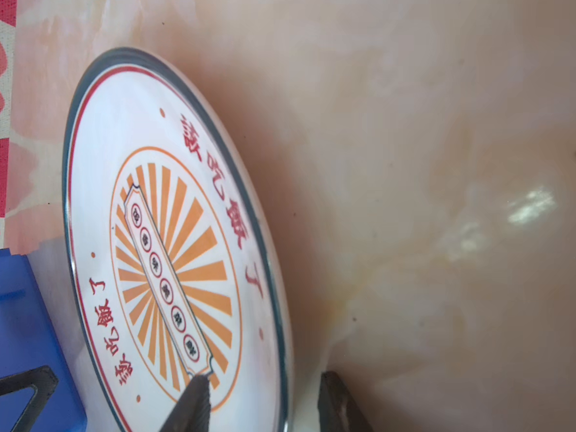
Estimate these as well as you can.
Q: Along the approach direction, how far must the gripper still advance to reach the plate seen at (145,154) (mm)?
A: around 78 mm
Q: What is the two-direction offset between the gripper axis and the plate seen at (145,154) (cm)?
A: left 5.0 cm and up 4.1 cm
